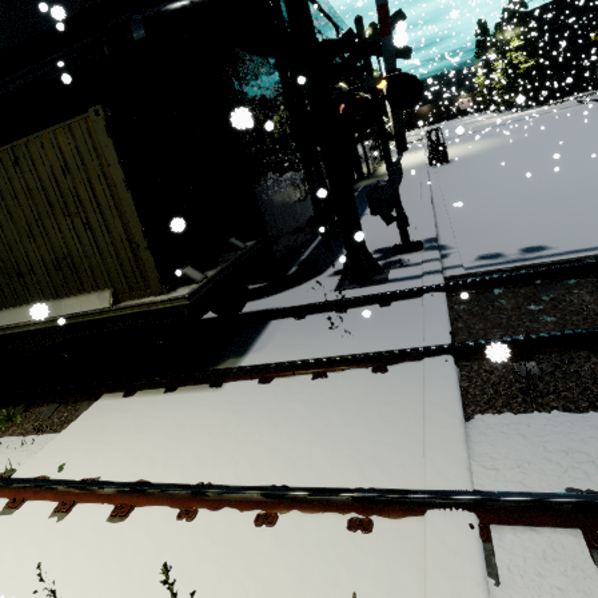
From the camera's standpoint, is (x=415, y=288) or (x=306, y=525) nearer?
(x=306, y=525)

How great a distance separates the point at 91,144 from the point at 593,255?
8.30 m

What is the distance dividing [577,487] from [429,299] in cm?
389

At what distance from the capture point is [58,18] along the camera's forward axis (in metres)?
4.72

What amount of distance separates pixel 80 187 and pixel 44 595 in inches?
182

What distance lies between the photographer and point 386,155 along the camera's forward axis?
936cm

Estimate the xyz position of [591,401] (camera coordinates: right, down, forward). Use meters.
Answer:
(2.81, 0.95, 4.42)

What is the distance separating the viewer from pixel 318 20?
21.9m

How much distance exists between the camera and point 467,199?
48.6 feet

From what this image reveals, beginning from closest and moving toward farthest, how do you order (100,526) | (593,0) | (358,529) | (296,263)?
(358,529) → (100,526) → (296,263) → (593,0)

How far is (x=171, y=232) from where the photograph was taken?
20.8 feet

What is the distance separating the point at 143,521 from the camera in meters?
4.15

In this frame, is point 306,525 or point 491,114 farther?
point 491,114

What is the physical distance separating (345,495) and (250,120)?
3.08 meters

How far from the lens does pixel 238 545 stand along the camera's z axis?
3.65 metres

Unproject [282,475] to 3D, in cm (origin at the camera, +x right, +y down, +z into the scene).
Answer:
(-18, 165, 425)

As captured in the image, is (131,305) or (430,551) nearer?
(430,551)

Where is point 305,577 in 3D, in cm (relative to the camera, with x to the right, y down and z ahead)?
(3, 195, 326)

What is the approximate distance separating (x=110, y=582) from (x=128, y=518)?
0.67 metres

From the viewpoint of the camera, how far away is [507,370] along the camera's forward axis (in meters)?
5.04

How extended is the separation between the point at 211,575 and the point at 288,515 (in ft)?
2.40

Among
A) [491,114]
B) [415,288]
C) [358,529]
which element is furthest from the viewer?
[491,114]

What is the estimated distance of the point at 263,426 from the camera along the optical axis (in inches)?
199
